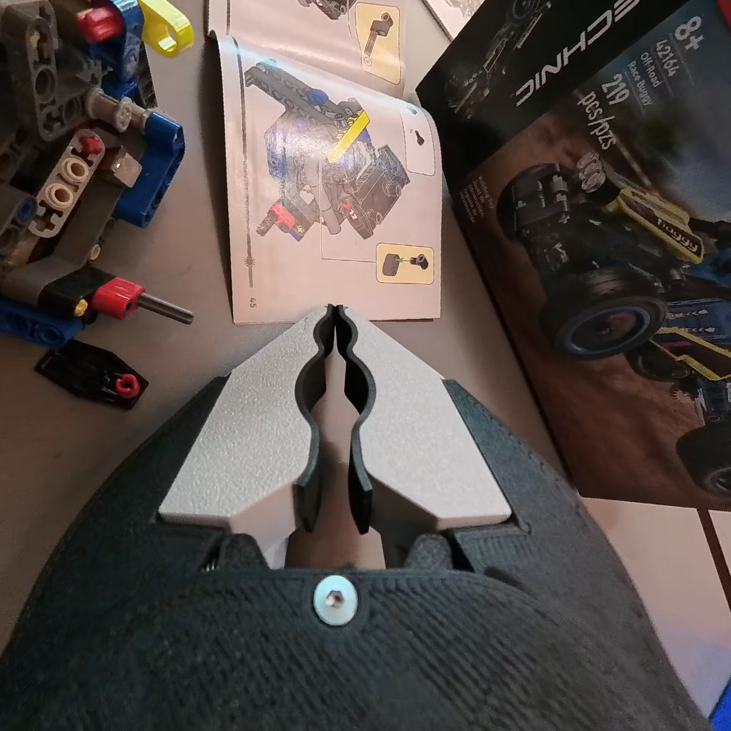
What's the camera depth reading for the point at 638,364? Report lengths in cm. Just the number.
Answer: 17.8
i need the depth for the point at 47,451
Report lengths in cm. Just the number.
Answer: 9.7
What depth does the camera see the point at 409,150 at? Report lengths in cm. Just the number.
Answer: 17.0
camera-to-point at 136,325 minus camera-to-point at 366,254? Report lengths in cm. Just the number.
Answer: -4.9
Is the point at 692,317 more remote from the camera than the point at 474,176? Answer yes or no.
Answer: no
